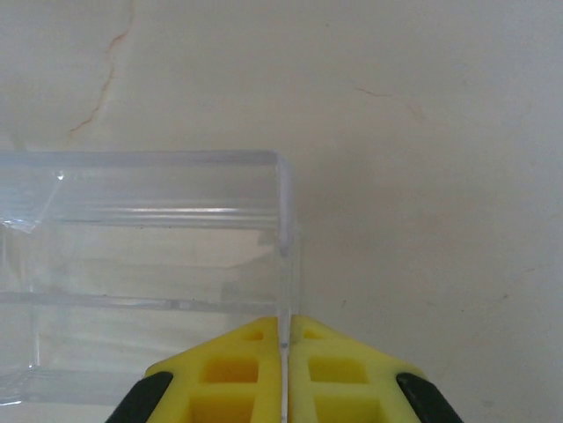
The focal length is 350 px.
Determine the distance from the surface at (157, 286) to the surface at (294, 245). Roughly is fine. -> about 0.06 m
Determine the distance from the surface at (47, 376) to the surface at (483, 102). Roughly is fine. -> about 0.20 m
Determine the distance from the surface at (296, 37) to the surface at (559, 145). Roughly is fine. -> about 0.10 m
